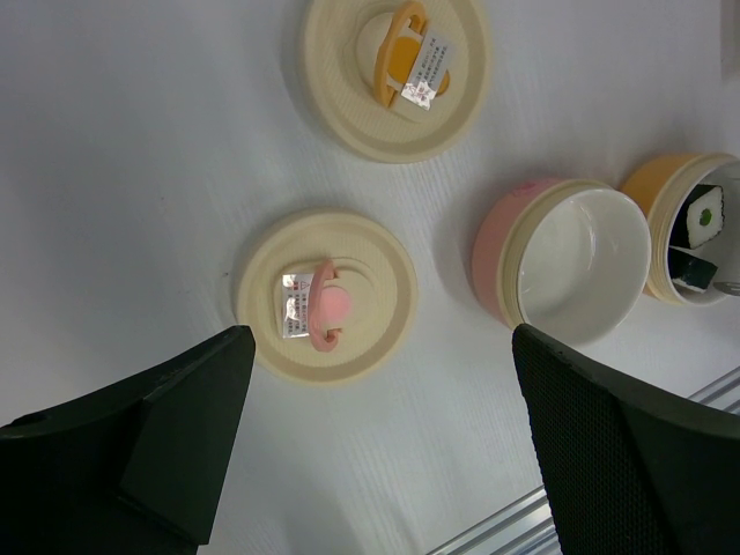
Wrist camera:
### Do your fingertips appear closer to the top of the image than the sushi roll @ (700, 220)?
No.

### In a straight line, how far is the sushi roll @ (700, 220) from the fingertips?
31.7 centimeters.

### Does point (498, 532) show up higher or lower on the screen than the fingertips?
Lower.

